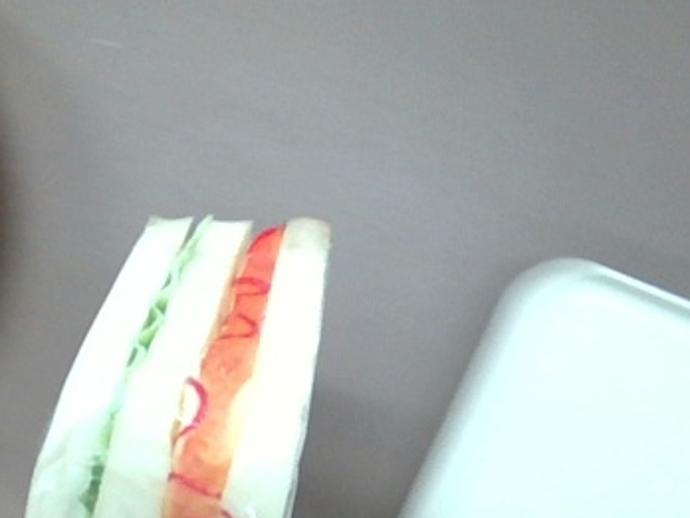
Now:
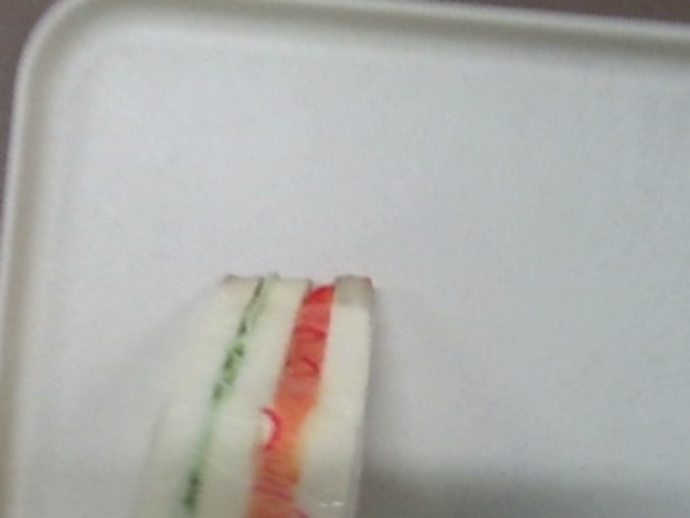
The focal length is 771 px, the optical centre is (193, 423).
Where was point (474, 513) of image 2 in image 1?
out of view
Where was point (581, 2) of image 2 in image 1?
out of view
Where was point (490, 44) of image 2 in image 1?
out of view
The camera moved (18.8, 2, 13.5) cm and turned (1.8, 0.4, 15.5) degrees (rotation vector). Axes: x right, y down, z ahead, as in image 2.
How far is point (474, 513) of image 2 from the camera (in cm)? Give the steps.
In image 1: out of view, so can't triangulate
Estimated depth ≈ 23.9 cm
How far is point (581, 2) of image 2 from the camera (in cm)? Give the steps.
In image 1: out of view, so can't triangulate
Estimated depth ≈ 22.0 cm
